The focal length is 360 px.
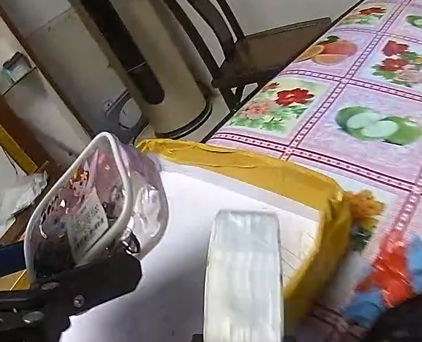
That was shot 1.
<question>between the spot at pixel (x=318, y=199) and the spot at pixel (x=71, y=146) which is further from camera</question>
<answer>the spot at pixel (x=71, y=146)</answer>
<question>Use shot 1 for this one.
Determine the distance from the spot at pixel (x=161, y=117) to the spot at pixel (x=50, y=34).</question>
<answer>85.2 cm</answer>
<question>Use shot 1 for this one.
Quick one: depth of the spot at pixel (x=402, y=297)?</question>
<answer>16.4 cm</answer>
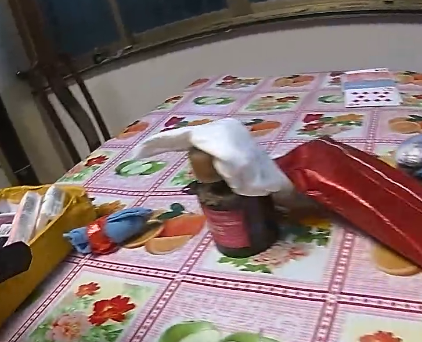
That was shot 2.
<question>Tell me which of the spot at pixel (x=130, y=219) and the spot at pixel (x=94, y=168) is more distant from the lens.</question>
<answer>the spot at pixel (x=94, y=168)</answer>
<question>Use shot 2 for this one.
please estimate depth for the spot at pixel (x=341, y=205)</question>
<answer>25.0 cm</answer>
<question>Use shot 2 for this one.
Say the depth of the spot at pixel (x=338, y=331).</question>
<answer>19.0 cm</answer>
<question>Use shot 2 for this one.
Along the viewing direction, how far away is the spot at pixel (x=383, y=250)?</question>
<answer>24.2 cm</answer>
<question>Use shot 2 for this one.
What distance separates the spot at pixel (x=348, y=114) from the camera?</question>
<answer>50.7 cm</answer>
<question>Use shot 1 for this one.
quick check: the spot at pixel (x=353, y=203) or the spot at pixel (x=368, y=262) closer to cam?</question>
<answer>the spot at pixel (x=368, y=262)</answer>
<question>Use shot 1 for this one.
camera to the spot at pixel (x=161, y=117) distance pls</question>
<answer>208.1 cm</answer>
